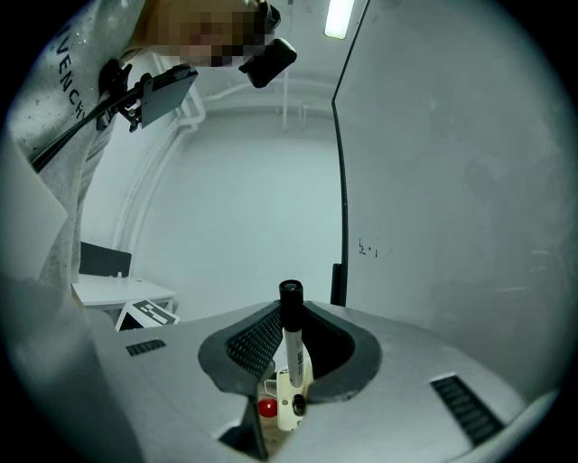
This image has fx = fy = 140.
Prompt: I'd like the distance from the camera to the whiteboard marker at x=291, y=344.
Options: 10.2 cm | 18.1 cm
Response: 10.2 cm

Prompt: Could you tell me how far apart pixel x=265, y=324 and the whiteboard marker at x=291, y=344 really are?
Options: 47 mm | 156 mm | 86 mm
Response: 47 mm

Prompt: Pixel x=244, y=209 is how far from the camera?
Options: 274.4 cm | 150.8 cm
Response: 150.8 cm

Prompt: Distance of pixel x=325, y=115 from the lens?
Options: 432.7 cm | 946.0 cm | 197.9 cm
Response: 197.9 cm

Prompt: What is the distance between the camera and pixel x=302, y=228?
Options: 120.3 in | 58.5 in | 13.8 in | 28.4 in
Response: 58.5 in

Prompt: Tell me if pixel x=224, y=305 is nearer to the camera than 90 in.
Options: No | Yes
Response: Yes

